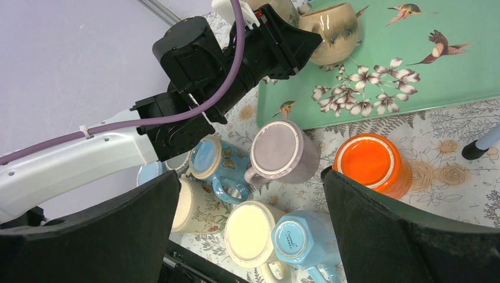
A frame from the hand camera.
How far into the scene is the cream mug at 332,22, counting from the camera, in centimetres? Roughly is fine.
40 centimetres from the camera.
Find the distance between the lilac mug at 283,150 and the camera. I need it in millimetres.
Approximately 407 millimetres.
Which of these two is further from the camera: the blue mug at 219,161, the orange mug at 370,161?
That's the blue mug.
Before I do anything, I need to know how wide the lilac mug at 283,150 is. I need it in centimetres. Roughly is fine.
Probably around 12 centimetres.
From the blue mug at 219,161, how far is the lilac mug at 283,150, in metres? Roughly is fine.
Best guess: 0.12 metres.
